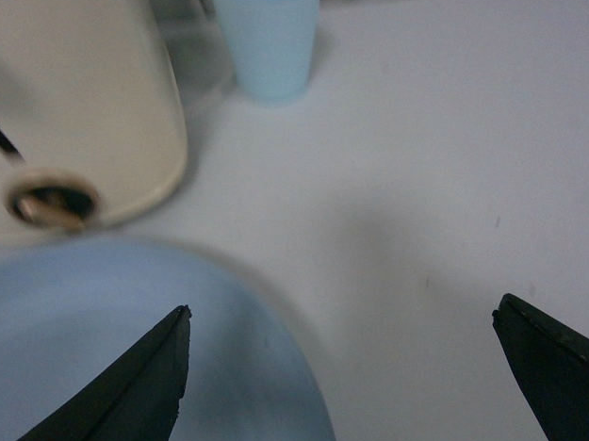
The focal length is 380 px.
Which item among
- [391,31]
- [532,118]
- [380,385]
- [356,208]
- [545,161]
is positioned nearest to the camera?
[380,385]

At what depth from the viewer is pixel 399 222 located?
0.772ft

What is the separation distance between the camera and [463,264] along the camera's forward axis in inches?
8.54

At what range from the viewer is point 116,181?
7.70 inches

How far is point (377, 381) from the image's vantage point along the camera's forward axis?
0.179 meters

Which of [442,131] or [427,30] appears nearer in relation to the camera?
[442,131]

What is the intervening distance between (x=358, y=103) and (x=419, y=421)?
0.762 feet

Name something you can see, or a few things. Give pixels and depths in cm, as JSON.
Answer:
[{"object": "light blue plate", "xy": [99, 318], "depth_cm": 18.9}]

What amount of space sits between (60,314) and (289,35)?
0.216 meters

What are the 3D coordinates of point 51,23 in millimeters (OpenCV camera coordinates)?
(-89, -72, 137)

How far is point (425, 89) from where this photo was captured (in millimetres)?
317

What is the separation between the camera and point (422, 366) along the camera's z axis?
0.184 metres

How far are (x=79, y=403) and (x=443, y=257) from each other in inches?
7.80

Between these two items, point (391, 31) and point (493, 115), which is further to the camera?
point (391, 31)

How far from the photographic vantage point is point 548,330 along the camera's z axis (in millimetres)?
79

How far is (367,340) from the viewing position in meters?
0.191

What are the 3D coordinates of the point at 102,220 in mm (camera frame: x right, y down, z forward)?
(-106, 0, 207)

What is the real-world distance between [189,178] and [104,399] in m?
0.200
